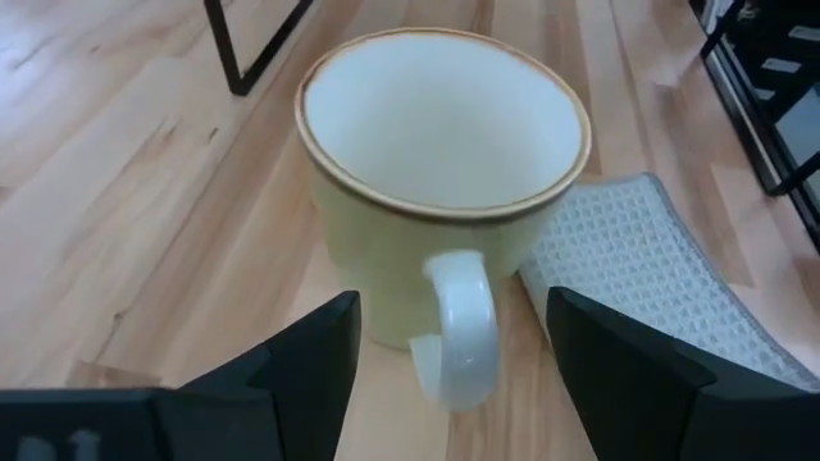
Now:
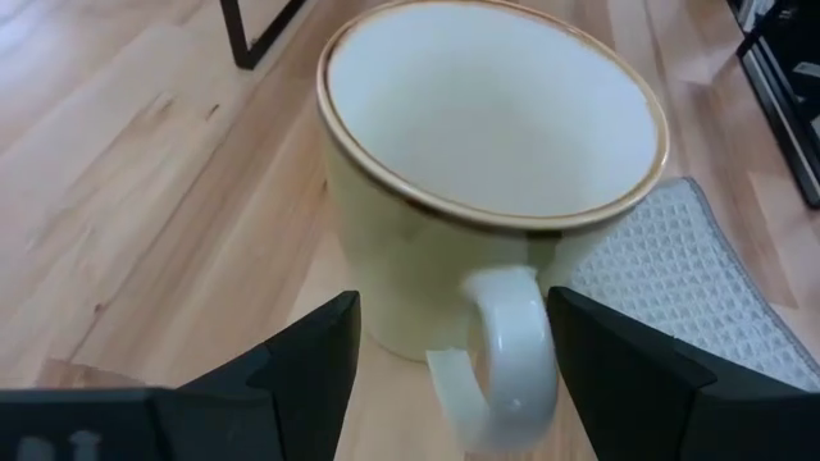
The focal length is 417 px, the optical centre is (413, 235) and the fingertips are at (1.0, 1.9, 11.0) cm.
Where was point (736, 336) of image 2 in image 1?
[692, 312]
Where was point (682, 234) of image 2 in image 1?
[642, 224]
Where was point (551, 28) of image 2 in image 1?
[493, 49]
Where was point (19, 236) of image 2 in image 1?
[45, 255]
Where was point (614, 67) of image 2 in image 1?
[543, 76]
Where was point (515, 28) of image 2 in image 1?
[462, 52]
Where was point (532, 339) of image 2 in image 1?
[479, 313]
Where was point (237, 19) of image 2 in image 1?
[230, 52]
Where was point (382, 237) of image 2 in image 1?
[359, 238]
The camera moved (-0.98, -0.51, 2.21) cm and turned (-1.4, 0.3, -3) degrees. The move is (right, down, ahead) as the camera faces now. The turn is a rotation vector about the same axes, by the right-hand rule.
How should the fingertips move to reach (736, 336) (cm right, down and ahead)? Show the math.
In image 1: (692, 312)
Lens distortion: small
Without the rotation = (692, 312) rotated by (1.4, -0.3, 3) degrees = (683, 316)
Disparity in x = 683 - 736 = -53 px
Pixels from centre = 683 - 413 = 270 px
Depth = (focal length × move right - pixels from centre × move ahead) / disparity = (417 × (-0.98) - 270 × 2.21) / (-53) = (-408.66 - 596.7) / (-53) = -1005.36 / (-53) = 19.0 cm
Right of the camera ≈ 14.9 cm
Down from the camera ≈ 4.7 cm
Offset = (right, down, depth) - fingertips = (14.9, 4.7, 19.0) - (1.0, 1.9, 11.0) = (13.9, 2.8, 8.0) cm
Would the fingertips close on that exact spot? no
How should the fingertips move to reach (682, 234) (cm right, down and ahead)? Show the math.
In image 1: (642, 224)
Lens distortion: small
Without the rotation = (642, 224) rotated by (1.4, -0.3, 3) degrees = (640, 226)
Disparity in x = 640 - 682 = -42 px
Pixels from centre = 640 - 413 = 227 px
Depth = (focal length × move right - pixels from centre × move ahead) / disparity = (417 × (-0.98) - 227 × 2.21) / (-42) = (-408.66 - 501.67) / (-42) = -910.33 / (-42) = 21.7 cm
Right of the camera = (x - centre x) × depth / focal length = (682 - 413) × 21.7 / 417 = 14.0 cm
Down from the camera = (y - centre y) × depth / focal length = (234 - 235) × 21.7 / 417 = -0.1 cm
Offset = (right, down, depth) - fingertips = (14.0, -0.1, 21.7) - (1.0, 1.9, 11.0) = (13.0, -2.0, 10.7) cm
Would the fingertips close on that exact spot? no
